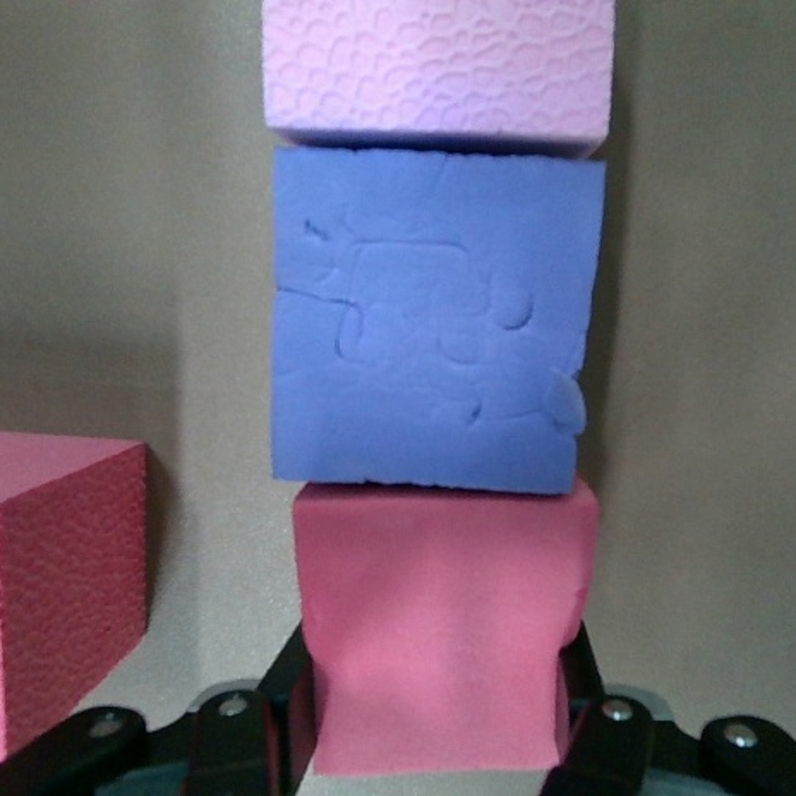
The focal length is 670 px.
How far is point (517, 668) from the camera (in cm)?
13.2
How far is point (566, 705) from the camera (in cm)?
12.7
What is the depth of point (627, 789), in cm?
8.9
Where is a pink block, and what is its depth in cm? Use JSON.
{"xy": [446, 596], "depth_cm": 12.7}
